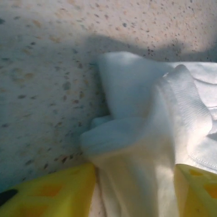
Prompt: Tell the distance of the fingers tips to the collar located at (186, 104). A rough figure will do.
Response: 59 mm

